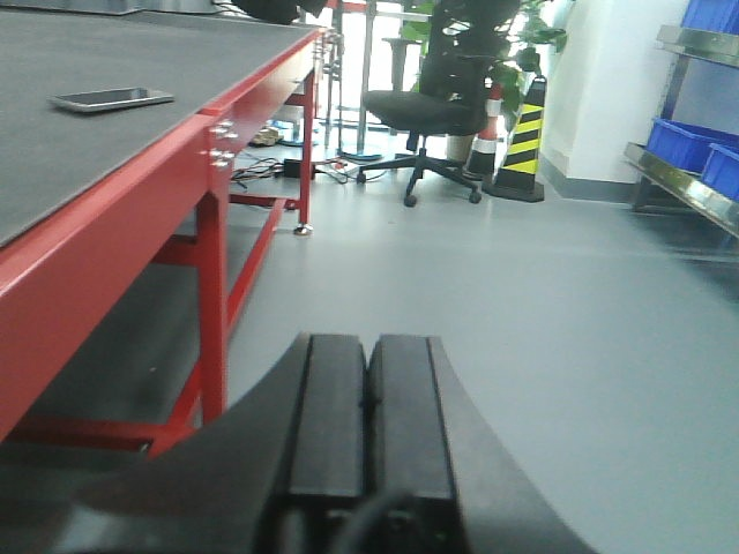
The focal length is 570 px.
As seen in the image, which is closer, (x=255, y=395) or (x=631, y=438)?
(x=255, y=395)

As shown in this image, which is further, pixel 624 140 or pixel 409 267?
pixel 624 140

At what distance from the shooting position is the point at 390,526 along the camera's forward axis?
76 millimetres

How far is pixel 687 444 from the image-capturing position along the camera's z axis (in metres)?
1.409

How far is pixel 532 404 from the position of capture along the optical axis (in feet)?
4.918

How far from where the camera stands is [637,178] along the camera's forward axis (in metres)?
2.955

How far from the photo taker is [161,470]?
75 mm

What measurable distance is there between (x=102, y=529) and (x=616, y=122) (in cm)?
316.1

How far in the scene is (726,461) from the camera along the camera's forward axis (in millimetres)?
1364

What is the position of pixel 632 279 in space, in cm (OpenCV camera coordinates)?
(106.9, 12.0, 221.4)

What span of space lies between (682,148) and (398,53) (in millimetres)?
1405

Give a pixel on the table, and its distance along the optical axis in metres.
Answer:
(71, 264), 0.422 metres

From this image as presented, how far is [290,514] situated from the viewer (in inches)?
3.02

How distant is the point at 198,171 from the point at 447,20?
255.7 centimetres

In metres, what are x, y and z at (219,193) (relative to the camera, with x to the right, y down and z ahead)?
(-0.217, -0.089, 0.905)

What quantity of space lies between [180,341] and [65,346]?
124.6 cm

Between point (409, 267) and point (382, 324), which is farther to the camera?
point (409, 267)

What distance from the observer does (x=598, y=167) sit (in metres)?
2.962

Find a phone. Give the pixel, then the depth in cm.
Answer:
(111, 102), 72.2 cm
